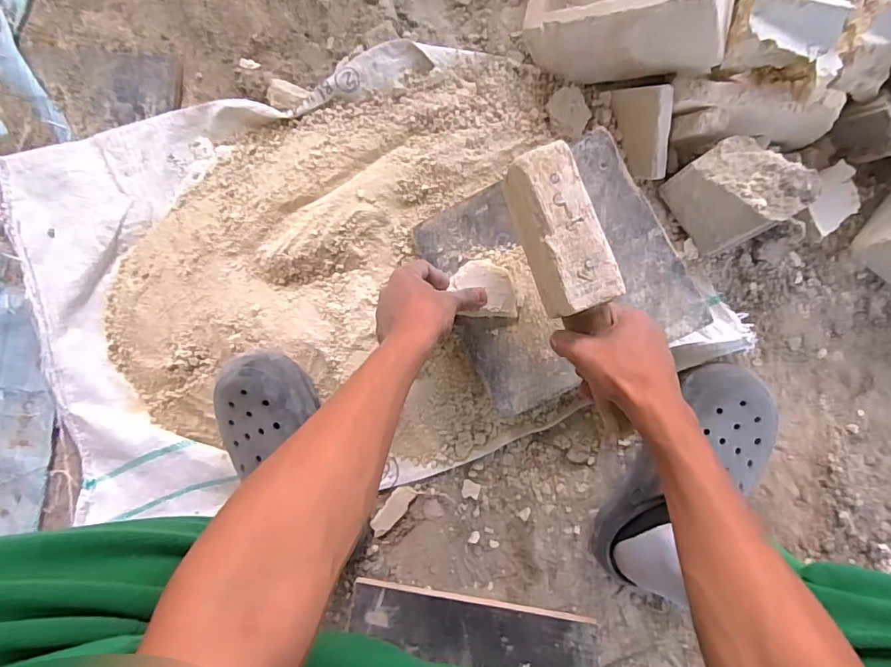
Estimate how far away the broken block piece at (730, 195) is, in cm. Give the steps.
Edges: (699, 253), (817, 172)
True size ≈ 16.2 cm
Size in the image = √((817 - 699)² + (253 - 172)²) = 143 px
Focal length ≈ 510 px
Distance = focal length · true size / size in the image = 510 · 16.2 / 143 = 57.8 cm
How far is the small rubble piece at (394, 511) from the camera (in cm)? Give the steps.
Edges: (411, 486), (374, 536)
True size ≈ 7.7 cm
Size in the image = √((411 - 374)² + (536 - 486)²) = 62 px
Distance = focal length · true size / size in the image = 510 · 7.7 / 62 = 63.3 cm
